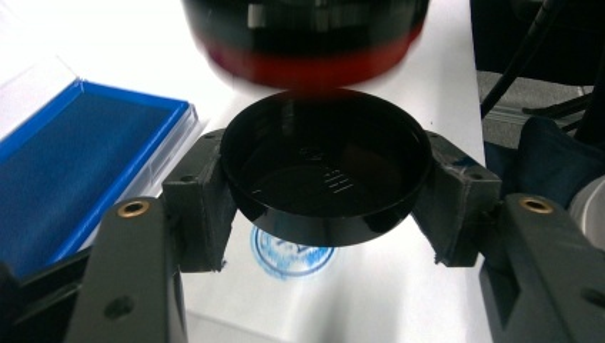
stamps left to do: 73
Input: how far behind the spot at pixel <582, 245>, depth-wise, is the spot at pixel <390, 316> in millimetres? A rough figure will do. Reply in plain English.
Output: Relative to the spot at pixel <582, 245>, the spot at pixel <390, 316> is further back by 76 mm.
Input: Where along the depth axis is the spot at pixel <30, 97>, counting from the camera in millimetres? A rough figure will do. Reply in plain English.
Output: The spot at pixel <30, 97> lies at roughly 221 mm from the camera.
Input: If I'm looking through this camera, how far away is the round black cap at pixel <326, 167> in millimetres? A rough figure will do. Reply in plain English.
Output: Along the camera's viewing axis, the round black cap at pixel <326, 167> is 103 mm out.
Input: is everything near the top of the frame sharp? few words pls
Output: No, the top is blurry
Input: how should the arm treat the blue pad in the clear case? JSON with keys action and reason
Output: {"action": "avoid pressing on or dragging across the blue surface", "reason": "it looks like an ink pad and could leave marks"}
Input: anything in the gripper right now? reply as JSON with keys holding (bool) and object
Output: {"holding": true, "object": "round black plastic cap-like piece"}
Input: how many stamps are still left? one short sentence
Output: There are 73 stamps left to do.
